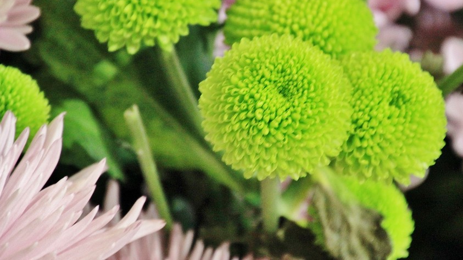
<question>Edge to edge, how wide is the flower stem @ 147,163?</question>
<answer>0.1 inches</answer>
